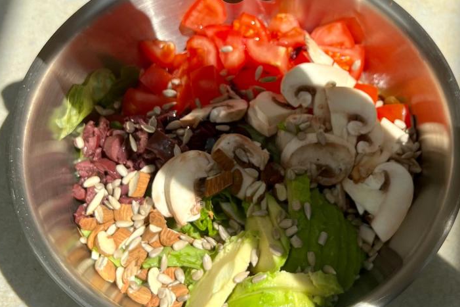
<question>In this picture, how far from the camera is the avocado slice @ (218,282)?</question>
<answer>I'd estimate 44.2 centimetres.</answer>
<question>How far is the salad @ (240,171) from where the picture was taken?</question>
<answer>Its depth is about 46.7 centimetres.</answer>
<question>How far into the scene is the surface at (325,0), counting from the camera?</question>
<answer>It's about 50.5 centimetres away.</answer>
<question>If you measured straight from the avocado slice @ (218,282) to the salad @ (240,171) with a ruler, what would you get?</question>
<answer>Close to 6.2 centimetres.</answer>
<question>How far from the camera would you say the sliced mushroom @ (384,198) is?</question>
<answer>Somewhere near 45.7 centimetres.</answer>
